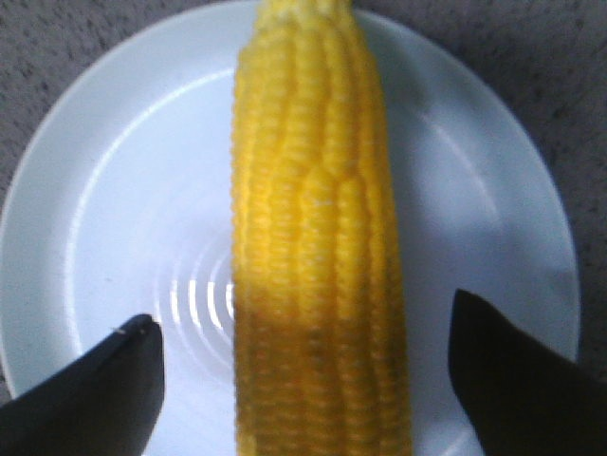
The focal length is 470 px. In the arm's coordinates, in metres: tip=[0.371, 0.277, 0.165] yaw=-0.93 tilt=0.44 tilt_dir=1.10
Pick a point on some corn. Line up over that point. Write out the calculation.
Corn: pixel (323, 389)
Where the gripper would land: (312, 345)
Gap right in the picture ≈ 0.004 m
Gap up in the picture ≈ -0.008 m
Picture right, in the arm's axes = (cos(yaw), sin(yaw)) = (cos(-0.93), sin(-0.93)) = (0.598, -0.802)
Picture up, in the arm's axes = (-sin(yaw), cos(yaw)) = (0.802, 0.598)
Move = gap right × picture right + gap up × picture up = 0.004 × (0.598, -0.802) + (-0.008) × (0.802, 0.598) = (-0.004, -0.008) m
New position = tip + move = (0.371, 0.277) + (-0.004, -0.008) = (0.367, 0.269) m
Length of the move = √((-0.004)² + (-0.008)²) = 0.009 m
Already lined up (within 0.02 m)? 0.009 < 0.02, so yes
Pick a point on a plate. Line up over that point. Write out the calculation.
Plate: pixel (117, 218)
Where the gripper would land: (312, 345)
Gap right in the picture ≈ -0.079 m
Gap up in the picture ≈ 0.034 m
Picture right, in the arm's axes = (cos(yaw), sin(yaw)) = (cos(-0.93), sin(-0.93)) = (0.598, -0.802)
Picture up, in the arm's axes = (-sin(yaw), cos(yaw)) = (0.802, 0.598)
Move = gap right × picture right + gap up × picture up = -0.079 × (0.598, -0.802) + 0.034 × (0.802, 0.598) = (-0.020, 0.084) m
New position = tip + move = (0.371, 0.277) + (-0.020, 0.084) = (0.351, 0.361) m
Length of the move = √((-0.020)² + 0.084²) = 0.086 m
Already lined up (within 0.02 m)? 0.086 ≥ 0.02, so no
